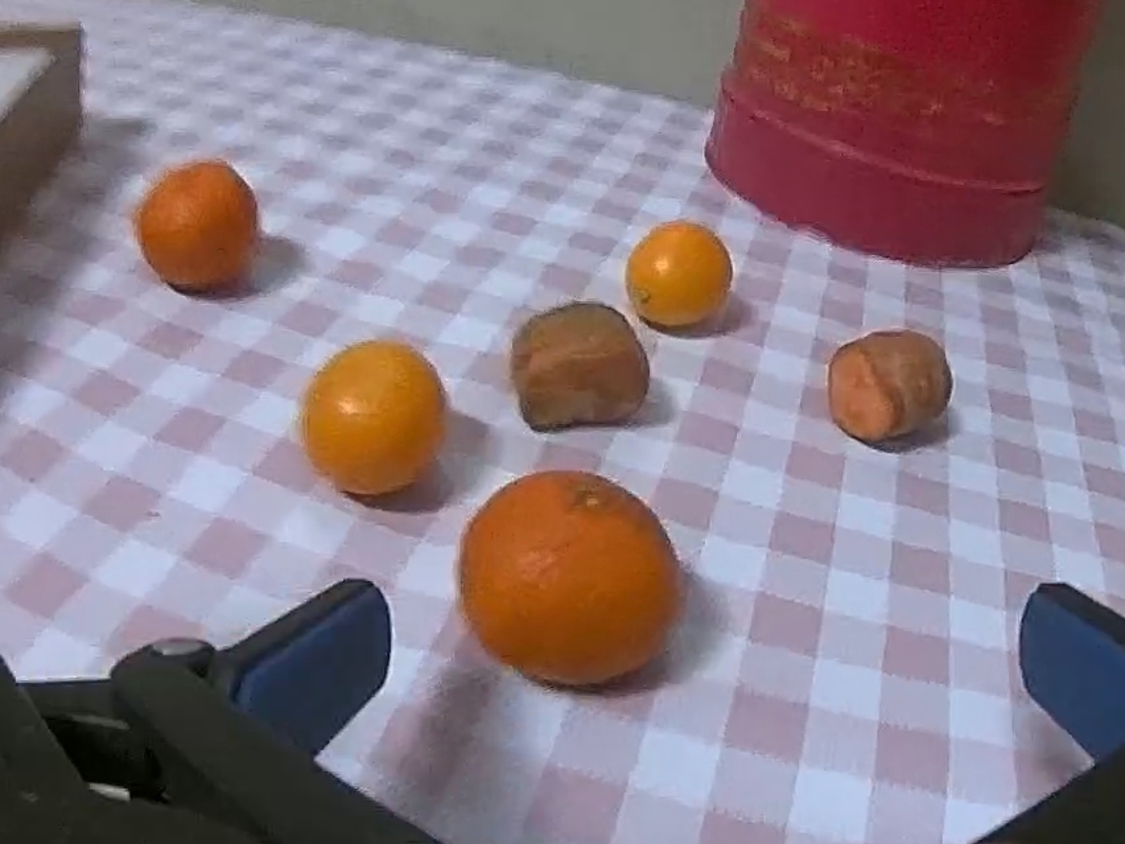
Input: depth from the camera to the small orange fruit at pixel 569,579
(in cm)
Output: 16.7 cm
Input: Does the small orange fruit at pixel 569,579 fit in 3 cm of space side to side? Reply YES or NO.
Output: NO
